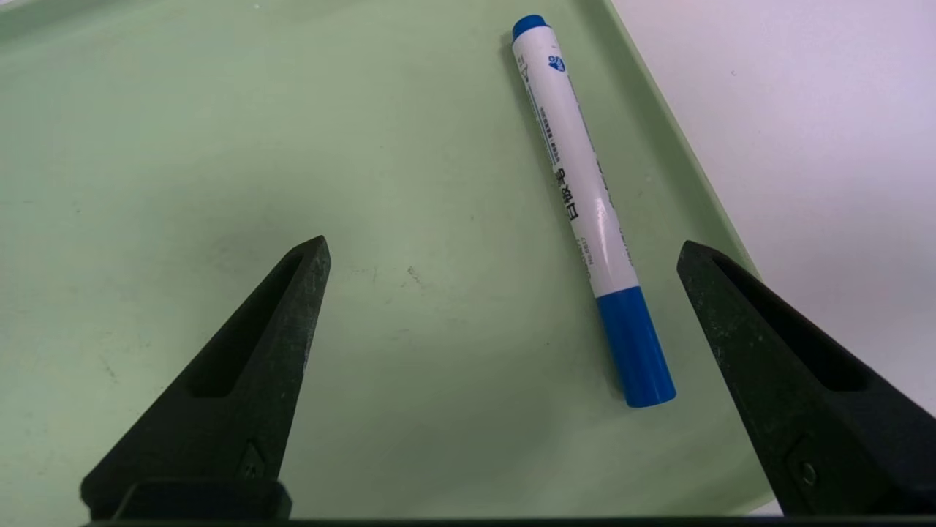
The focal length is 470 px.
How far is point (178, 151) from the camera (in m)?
0.179
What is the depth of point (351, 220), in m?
0.175
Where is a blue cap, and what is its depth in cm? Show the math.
Location: (636, 347)
Opposite edges: (618, 291), (653, 404)
Apparent size = √((653 − 618)² + (404 − 291)²) = 118 px
Physical size ≈ 3.8 cm
Distance from the camera = focal length × physical size / apparent size = 470 × 3.8 / 118 = 15.1 cm
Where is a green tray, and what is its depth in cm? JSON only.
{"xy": [219, 146], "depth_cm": 18.0}
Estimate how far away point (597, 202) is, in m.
0.161
